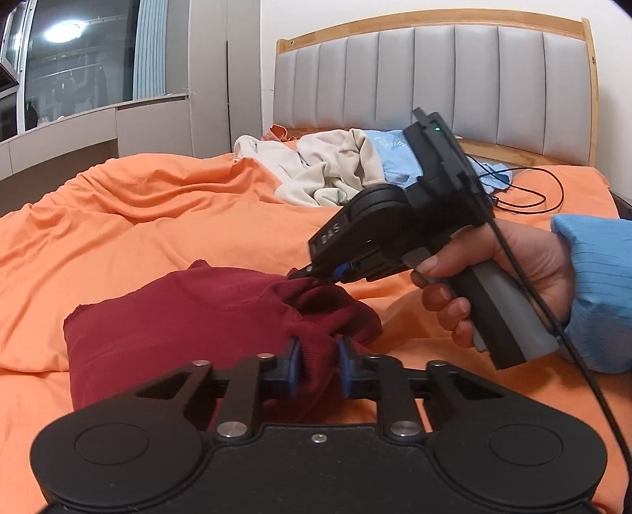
Find the depth of the grey padded headboard @ x=435, y=79. Answer "absent" if you can't see it. Looks like 81.1 cm.
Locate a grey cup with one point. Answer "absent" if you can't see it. absent
depth of the point at x=299, y=26 Roughly 134.0 cm.
